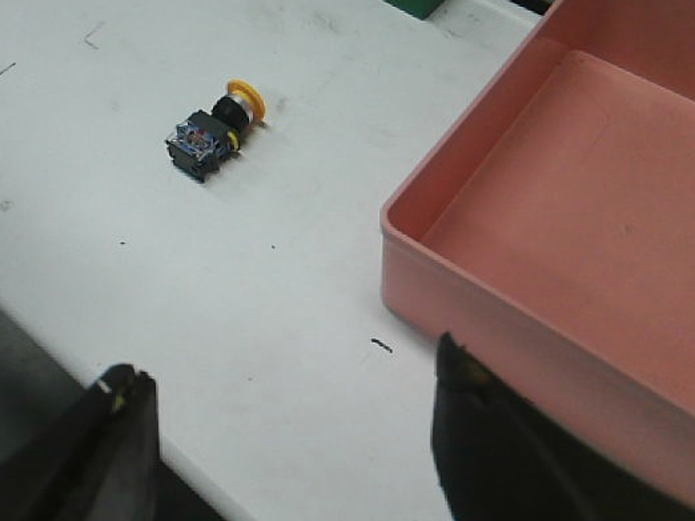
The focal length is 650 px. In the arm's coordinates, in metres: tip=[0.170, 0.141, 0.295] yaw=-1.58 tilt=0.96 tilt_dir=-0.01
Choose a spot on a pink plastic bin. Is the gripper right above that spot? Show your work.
Pink plastic bin: pixel (546, 233)
Going straight down, the gripper lands: below the image
Gap right in the image ~ 0.177 m
Gap up in the image ~ 0.213 m
Image right, in the arm's axes = (cos(yaw), sin(yaw)) = (cos(-1.58), sin(-1.58)) = (-0.009, -1.000)
Image up, in the arm's axes = (-sin(yaw), cos(yaw)) = (1.000, -0.009)
Move = gap right * image right + gap up * image up = 0.177 * (-0.009, -1.000) + 0.213 * (1.000, -0.009) = (0.211, -0.179) m
Goal = tip + move = (0.170, 0.141) + (0.211, -0.179) = (0.381, -0.038) m
Length of the move = sqrt(0.211**2 + (-0.179)**2) = 0.277 m
Lined up (within 0.02 m)? 0.277 >= 0.02, so no
